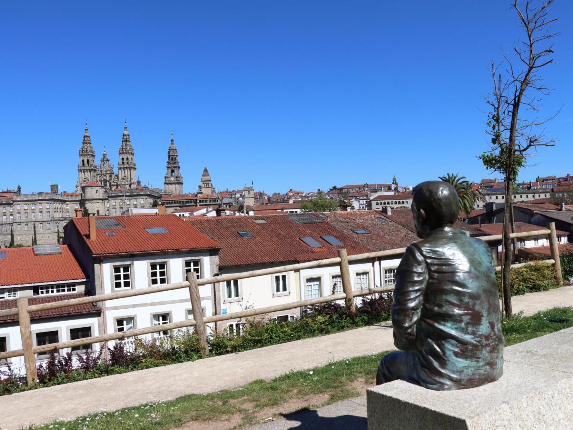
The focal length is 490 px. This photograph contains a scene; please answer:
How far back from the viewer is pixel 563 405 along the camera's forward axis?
10.9 feet

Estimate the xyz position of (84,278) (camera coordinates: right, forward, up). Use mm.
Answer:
(-12296, 29634, -3847)

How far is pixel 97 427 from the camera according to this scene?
483 centimetres

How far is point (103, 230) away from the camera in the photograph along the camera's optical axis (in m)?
32.1

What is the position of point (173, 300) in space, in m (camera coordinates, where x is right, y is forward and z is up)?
(-6.78, 29.21, -5.15)

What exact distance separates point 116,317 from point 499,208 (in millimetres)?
49475

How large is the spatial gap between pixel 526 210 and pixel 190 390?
55237 millimetres

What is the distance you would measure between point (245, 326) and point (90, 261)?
23.7 m

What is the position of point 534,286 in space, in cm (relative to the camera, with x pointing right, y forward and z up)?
(569, 1109, -165)

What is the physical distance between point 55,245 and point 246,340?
1280 inches

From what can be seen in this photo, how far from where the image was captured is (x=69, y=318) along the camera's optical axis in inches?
1024

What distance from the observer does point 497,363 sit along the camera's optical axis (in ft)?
11.1

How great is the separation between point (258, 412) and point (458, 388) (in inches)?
97.0

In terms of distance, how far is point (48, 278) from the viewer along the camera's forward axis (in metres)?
29.0

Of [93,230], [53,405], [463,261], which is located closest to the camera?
[463,261]

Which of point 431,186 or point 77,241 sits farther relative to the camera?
point 77,241

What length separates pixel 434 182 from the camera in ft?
11.0

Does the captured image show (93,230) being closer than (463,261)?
No

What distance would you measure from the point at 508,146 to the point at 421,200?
596 cm

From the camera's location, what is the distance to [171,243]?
31.0 m

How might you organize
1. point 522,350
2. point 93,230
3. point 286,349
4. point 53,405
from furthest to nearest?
point 93,230 → point 286,349 → point 53,405 → point 522,350

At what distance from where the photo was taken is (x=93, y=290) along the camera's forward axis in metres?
29.0

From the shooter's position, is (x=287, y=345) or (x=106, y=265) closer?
(x=287, y=345)
